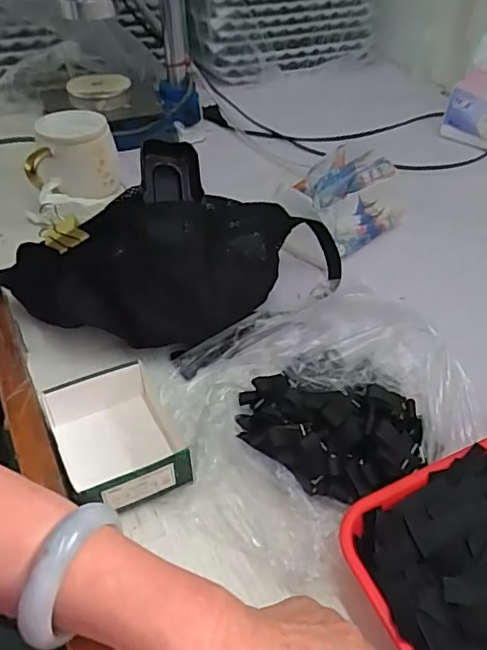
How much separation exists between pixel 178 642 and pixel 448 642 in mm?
159

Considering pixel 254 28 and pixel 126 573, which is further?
pixel 254 28

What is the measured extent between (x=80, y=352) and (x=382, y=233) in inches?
14.19

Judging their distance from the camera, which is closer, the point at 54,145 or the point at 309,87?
the point at 54,145

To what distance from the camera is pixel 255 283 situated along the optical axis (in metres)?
0.51

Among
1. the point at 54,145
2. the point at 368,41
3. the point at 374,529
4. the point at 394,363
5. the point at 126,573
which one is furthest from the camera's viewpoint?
the point at 368,41

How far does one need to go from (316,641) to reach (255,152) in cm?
68.5

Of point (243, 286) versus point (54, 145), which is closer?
point (243, 286)

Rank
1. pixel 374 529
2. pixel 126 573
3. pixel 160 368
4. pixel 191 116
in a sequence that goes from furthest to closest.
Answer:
pixel 191 116 > pixel 160 368 > pixel 374 529 > pixel 126 573

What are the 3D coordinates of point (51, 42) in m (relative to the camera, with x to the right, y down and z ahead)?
(-0.274, -0.403, 0.836)

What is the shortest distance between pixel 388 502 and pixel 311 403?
100mm

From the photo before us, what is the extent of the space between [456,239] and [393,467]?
0.39 meters

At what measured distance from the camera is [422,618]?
315 mm

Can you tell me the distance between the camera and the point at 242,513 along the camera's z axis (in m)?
0.39

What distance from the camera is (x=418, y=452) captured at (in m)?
0.40

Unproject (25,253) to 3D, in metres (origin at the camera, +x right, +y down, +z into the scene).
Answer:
(-0.198, -0.065, 0.527)

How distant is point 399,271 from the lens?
0.68 m

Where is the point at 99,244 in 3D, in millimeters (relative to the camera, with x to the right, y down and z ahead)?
(-120, -67, 482)

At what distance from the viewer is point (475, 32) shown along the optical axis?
909 millimetres

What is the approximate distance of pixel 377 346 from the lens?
1.496ft

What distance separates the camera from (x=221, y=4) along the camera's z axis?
897mm

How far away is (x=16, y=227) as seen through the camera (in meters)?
0.69

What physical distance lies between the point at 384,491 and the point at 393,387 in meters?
0.10
